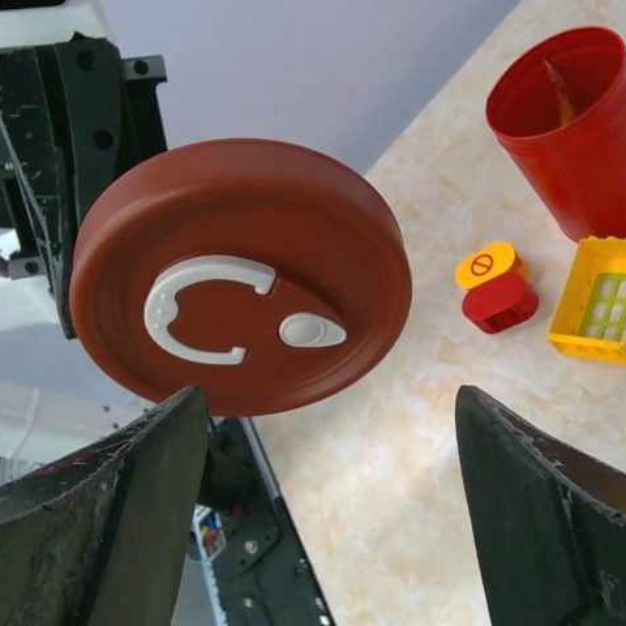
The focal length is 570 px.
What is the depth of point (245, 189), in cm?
15.4
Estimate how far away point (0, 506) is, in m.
0.071
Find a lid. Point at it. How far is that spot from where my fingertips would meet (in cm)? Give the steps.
Where the fingertips would meet: at (332, 394), depth ≈ 14.9 cm
Lid: at (241, 283), depth ≈ 17.6 cm
Ahead = object depth − fingertip depth = 17.6 − 14.9 = 2.7 cm
Right of the fingertips ≈ -2.9 cm
Down from the fingertips ≈ -3.1 cm
Distance = √(ahead² + right² + down²) = √(2.7² + (-2.9)² + (-3.1)²) = 5.0 cm
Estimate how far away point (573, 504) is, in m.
0.076
